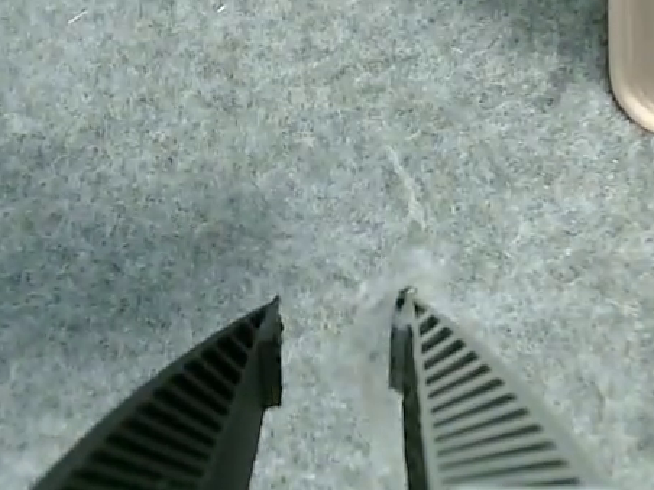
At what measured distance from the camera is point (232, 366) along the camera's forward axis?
114 mm

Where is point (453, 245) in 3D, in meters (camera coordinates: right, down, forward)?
(0.033, 0.000, 0.170)

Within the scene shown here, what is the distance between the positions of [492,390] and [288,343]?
3.11 inches

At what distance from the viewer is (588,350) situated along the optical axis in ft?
0.544

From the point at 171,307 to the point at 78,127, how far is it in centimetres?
5.6

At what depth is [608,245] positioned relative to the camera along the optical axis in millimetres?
167

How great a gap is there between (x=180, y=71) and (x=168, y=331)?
0.071m

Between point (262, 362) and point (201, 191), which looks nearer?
point (262, 362)

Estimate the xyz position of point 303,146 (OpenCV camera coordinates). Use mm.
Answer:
(-6, -26, 175)

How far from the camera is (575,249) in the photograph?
16.8cm

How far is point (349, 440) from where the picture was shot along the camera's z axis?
6.64 inches

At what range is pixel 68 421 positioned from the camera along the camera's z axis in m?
0.174

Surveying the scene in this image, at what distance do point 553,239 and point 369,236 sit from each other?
0.153ft

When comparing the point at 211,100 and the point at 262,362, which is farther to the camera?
the point at 211,100

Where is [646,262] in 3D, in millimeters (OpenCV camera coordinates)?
(80, 4, 166)

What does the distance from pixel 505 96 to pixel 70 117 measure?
0.119 metres

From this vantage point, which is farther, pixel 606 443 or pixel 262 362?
pixel 606 443

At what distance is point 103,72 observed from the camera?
18.0 centimetres

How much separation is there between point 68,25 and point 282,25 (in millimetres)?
61

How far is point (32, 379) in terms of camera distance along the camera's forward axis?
0.176 m

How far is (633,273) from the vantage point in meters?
0.166
